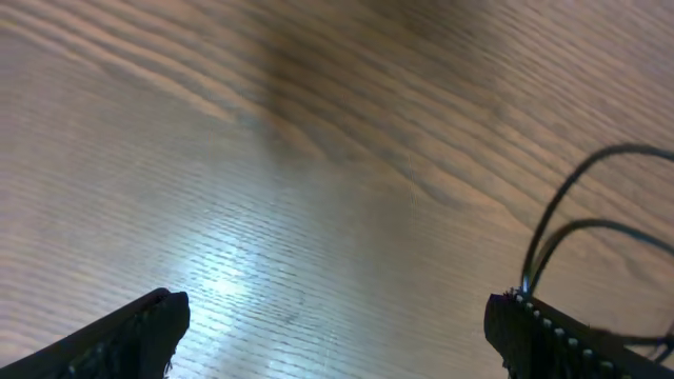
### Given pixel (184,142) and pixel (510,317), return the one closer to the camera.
pixel (510,317)

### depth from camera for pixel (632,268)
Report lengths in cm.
25.7

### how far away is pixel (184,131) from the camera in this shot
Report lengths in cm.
20.5

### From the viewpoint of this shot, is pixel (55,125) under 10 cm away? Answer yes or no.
no

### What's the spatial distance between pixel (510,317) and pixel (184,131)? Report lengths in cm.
19.3

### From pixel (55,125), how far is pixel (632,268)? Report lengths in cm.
40.4

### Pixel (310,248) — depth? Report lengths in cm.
22.5

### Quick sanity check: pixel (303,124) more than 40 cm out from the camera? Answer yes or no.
no

